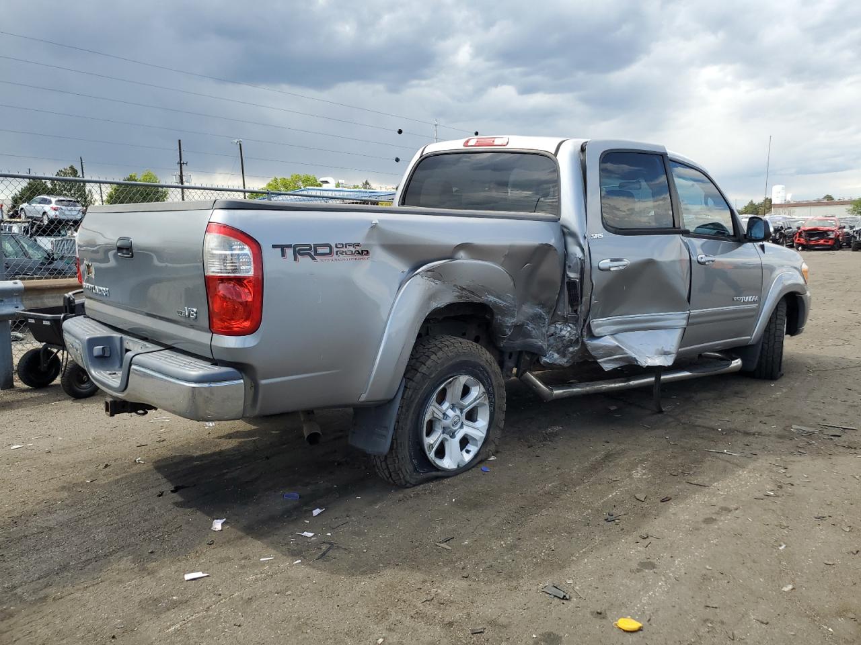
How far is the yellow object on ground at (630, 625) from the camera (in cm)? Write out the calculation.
Opposite edges: (616, 620), (640, 630)
Physical span ≈ 9.9 cm
Span in pixels = √((640 − 616)² + (630 − 620)²) = 26 px
Focal length ≈ 680 px
Distance from the camera = focal length × physical span / span in pixels = 680 × 9.9 / 26 = 258.9 cm
